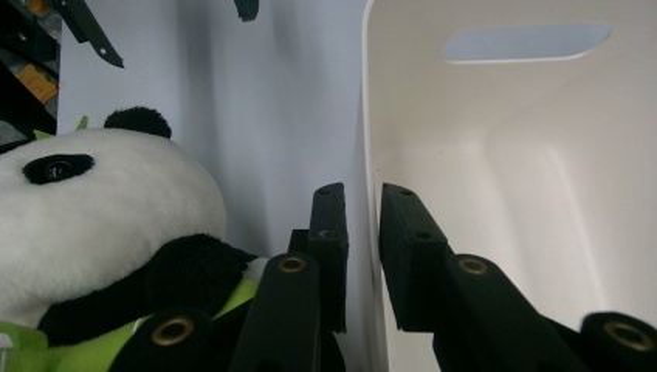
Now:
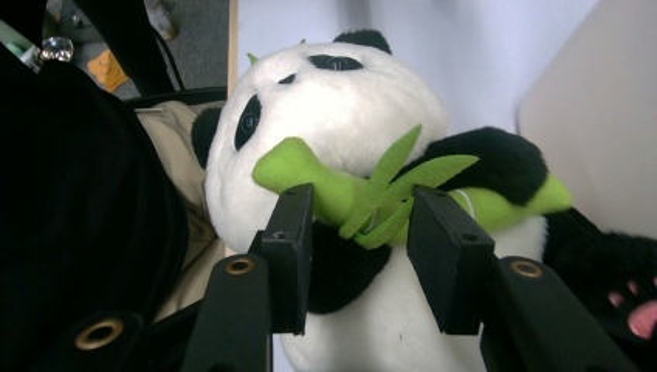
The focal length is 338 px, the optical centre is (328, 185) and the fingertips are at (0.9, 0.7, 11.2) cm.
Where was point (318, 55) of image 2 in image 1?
[46, 156]
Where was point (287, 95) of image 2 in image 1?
out of view
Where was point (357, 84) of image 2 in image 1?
[47, 205]
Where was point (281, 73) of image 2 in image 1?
out of view
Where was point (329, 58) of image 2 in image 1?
[52, 161]
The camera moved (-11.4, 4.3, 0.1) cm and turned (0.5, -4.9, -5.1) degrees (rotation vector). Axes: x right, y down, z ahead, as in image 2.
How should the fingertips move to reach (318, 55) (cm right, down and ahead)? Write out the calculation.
Match in image 1: (46, 156)
Lens distortion: small
With the camera's turn undone = (46, 156) rotated by (-0.5, 4.9, 5.1) degrees = (95, 139)
Shift in x = 95 - 318 = -223 px
Pixels from centre = 95 - 328 = -233 px
Depth = (focal length * move right - pixels from centre * move ahead) / shift = (338 * (-11.4) - (-233) * 0.1) / (-223) = (-3853.2 - (-23.3)) / (-223) = -3829.9 / (-223) = 17.2 cm
Right of the camera = (x - centre x) * depth / focal length = (318 - 328) * 17.2 / 338 = -0.5 cm
Down from the camera = (y - centre y) * depth / focal length = (55 - 185) * 17.2 / 338 = -6.6 cm
Offset = (right, down, depth) - fingertips = (-0.5, -6.6, 17.2) - (0.9, 0.7, 11.2) = (-1.4, -7.3, 6.0) cm
Would closing now pinch that exact spot? no
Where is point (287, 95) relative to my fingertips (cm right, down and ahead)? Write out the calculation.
Match in image 1: out of view, so can't triangulate
Estimated depth ~ 13.9 cm
Right of the camera = (x - centre x) * depth / focal length = (287 - 328) * 13.9 / 338 = -1.7 cm
Down from the camera = (y - centre y) * depth / focal length = (95 - 185) * 13.9 / 338 = -3.7 cm
Offset = (right, down, depth) - fingertips = (-1.7, -3.7, 13.9) - (0.9, 0.7, 11.2) = (-2.6, -4.4, 2.7) cm
Would closing now pinch that exact spot? no
